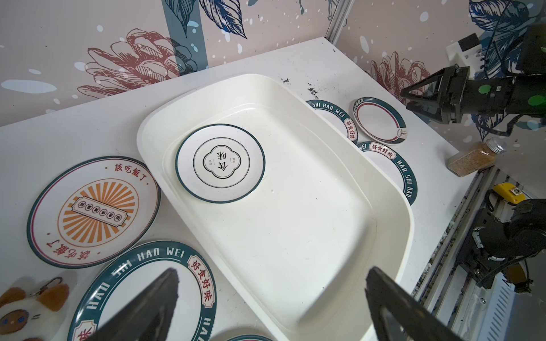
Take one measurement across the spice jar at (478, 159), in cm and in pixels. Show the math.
Physical size ≈ 5.7 cm
Edge pixels: (472, 147), (482, 167)
Apparent size = √((482 - 472)² + (167 - 147)²) = 22 px
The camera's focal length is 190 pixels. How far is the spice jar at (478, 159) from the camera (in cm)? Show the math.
Depth = focal length · physical size / apparent size = 190 · 5.7 / 22 = 49.2 cm
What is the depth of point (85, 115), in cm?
41.0
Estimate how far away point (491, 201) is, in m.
0.531
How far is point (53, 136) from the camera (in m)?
0.376
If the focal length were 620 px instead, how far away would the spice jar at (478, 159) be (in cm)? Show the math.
Depth = focal length · physical size / apparent size = 620 · 5.7 / 22 = 160.6 cm
